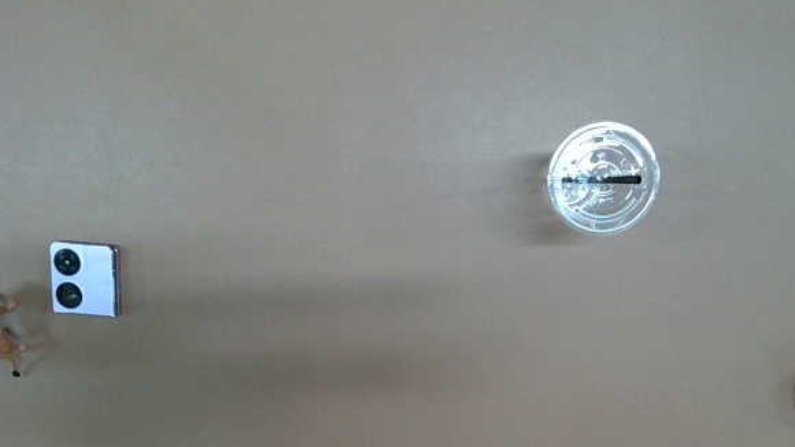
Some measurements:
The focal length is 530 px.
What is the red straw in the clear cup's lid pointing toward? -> The straw is black, not red; it points right.
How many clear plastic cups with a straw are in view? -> There is one clear cup with a straw.
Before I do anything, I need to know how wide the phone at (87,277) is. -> 8.1 centimetres
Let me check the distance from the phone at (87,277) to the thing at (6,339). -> 13.0 centimetres
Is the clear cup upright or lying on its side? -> It is upright.
